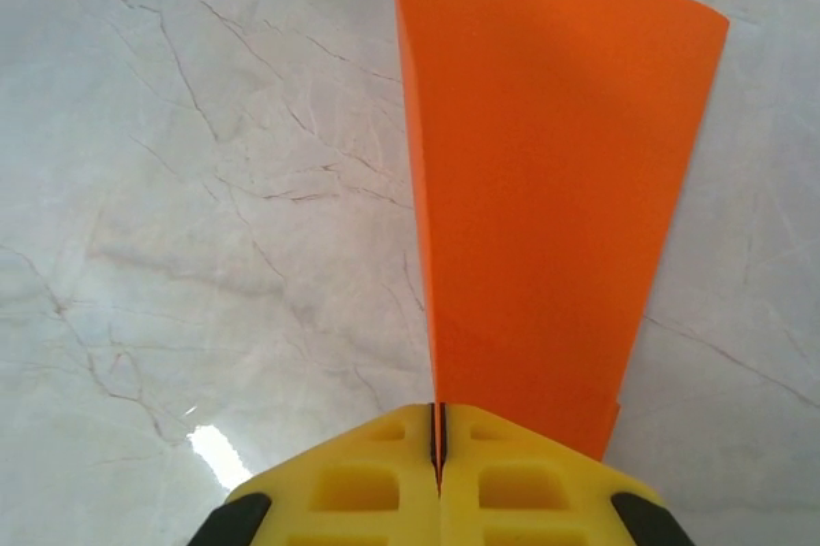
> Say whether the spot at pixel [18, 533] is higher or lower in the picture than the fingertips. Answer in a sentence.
The spot at pixel [18, 533] is lower in the picture.
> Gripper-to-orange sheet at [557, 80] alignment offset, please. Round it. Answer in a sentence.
To aim the arm at the orange sheet at [557, 80], jog it 3 centimetres to the right and 5 centimetres up.
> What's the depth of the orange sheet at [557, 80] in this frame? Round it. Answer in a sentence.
The z-distance from the camera to the orange sheet at [557, 80] is 14 centimetres.
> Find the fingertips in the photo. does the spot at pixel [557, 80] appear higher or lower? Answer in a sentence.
In the photo, the spot at pixel [557, 80] appears higher than the fingertips.
